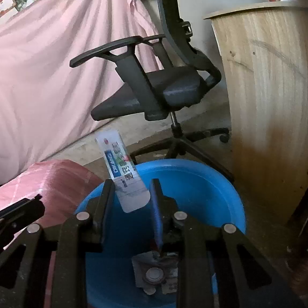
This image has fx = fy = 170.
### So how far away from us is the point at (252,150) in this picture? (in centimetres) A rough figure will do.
52

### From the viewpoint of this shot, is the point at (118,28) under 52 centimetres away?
no

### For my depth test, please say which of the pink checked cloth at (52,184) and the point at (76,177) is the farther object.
point at (76,177)

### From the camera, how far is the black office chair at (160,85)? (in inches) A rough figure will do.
21

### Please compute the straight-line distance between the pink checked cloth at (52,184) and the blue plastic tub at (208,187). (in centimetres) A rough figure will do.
29

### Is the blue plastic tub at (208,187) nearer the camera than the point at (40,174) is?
yes

